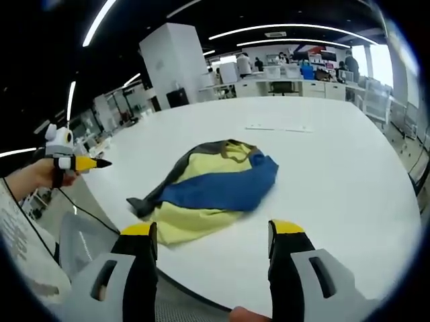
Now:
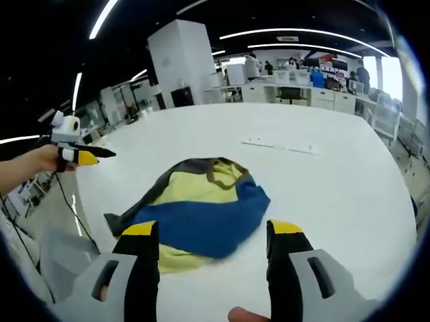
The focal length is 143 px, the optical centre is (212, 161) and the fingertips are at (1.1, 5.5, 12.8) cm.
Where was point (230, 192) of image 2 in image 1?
[244, 163]
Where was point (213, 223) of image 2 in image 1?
[235, 186]
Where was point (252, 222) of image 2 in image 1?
[266, 182]
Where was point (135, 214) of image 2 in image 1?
[160, 193]
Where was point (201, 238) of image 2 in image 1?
[229, 198]
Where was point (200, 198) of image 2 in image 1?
[221, 169]
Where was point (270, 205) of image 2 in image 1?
[278, 170]
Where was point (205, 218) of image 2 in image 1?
[228, 183]
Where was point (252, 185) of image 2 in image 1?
[262, 156]
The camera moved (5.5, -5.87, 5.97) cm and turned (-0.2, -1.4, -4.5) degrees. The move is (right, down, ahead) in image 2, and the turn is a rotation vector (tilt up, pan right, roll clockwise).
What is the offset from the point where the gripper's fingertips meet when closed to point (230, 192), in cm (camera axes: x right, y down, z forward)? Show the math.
In image 1: (244, 163)
Lens distortion: small
Without the rotation = (244, 163) rotated by (0.2, 1.4, 4.5) degrees = (247, 165)
Shift in y = 165 - 192 = -27 px
Pixels from centre = 165 - 161 = 4 px
Depth = (focal length * move down - pixels from centre * move ahead) / shift = (143 * (-5.87) - 4 * 5.97) / (-27) = (-839.41 - 23.88) / (-27) = -863.29 / (-27) = 32.0 cm
Right of the camera ~ 4.2 cm
Down from the camera ~ 7.1 cm
Offset = (right, down, depth) - fingertips = (4.2, 7.1, 32.0) - (1.1, 5.5, 12.8) = (3.1, 1.6, 19.2) cm
Would closing now pinch that exact spot? no
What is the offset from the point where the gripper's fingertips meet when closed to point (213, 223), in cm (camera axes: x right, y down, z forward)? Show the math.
In image 1: (235, 186)
Lens distortion: too large to triangulate
Depth by eye ~ 25.8 cm
Right of the camera ~ 0.2 cm
Down from the camera ~ 12.0 cm
Offset = (right, down, depth) - fingertips = (0.2, 12.0, 25.8) - (1.1, 5.5, 12.8) = (-0.9, 6.5, 13.0) cm
Would closing now pinch that exact spot? no
